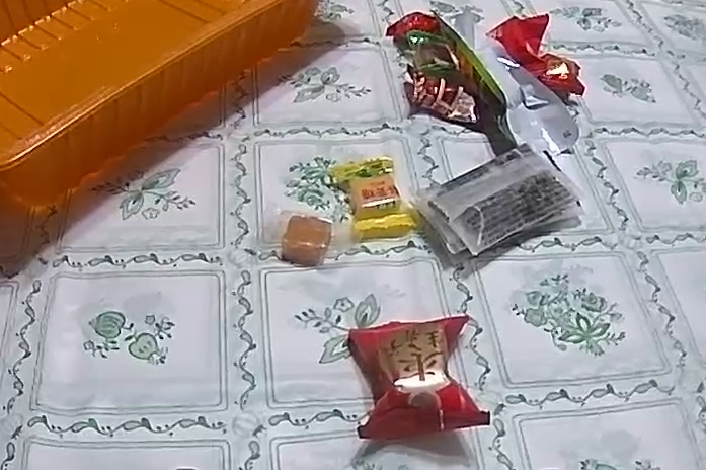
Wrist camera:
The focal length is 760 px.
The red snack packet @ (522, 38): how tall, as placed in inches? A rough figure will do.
1
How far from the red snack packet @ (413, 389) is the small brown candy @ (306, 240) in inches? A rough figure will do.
4
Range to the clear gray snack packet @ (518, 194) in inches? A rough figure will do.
14
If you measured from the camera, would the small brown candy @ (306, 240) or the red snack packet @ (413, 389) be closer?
red snack packet
